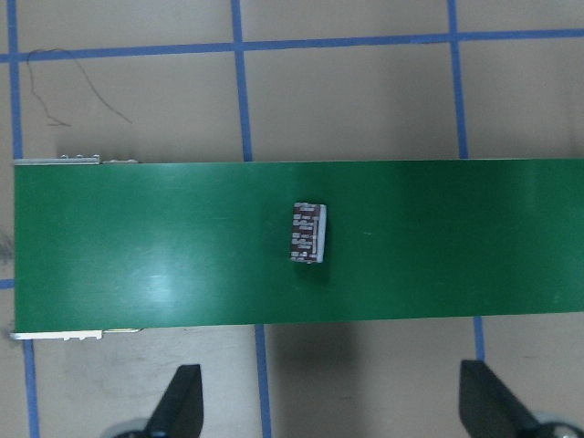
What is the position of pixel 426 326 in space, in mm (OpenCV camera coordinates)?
(144, 120, 467)

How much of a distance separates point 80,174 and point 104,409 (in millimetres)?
247

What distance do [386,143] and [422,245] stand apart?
5.15 inches

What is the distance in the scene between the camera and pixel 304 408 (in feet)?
1.493

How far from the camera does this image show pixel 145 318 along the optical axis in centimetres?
38.1

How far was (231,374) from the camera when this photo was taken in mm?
451

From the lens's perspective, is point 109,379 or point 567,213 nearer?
point 567,213

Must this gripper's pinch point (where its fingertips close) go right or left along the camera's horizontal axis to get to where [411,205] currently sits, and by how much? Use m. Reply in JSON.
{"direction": "right", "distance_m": 0.100}

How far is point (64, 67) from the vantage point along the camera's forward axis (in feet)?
1.488

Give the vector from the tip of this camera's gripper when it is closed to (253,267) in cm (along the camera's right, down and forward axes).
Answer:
(-5.2, -1.2, 23.2)

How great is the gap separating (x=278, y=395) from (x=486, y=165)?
0.320m

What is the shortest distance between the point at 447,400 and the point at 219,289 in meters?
0.284

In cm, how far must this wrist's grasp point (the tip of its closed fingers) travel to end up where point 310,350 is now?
30.9

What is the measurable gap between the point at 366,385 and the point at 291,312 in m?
0.142

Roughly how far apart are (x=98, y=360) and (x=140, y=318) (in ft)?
0.361

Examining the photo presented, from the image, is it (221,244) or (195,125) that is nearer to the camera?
(221,244)

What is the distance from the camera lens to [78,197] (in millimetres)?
382

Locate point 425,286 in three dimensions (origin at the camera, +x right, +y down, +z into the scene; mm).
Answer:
(124, 66, 404)

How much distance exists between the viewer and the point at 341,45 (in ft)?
1.553

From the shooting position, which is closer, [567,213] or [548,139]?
[567,213]

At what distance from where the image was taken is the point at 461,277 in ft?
1.334

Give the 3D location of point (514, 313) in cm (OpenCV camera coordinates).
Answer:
(21.2, 9.3, 40.9)

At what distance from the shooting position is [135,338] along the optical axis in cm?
44.6

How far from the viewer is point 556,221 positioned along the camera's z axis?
416 mm

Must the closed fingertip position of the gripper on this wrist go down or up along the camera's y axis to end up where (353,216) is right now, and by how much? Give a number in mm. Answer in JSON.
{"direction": "up", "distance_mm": 60}

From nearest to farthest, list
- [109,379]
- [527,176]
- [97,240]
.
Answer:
[97,240]
[527,176]
[109,379]

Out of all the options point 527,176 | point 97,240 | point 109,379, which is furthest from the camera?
point 109,379
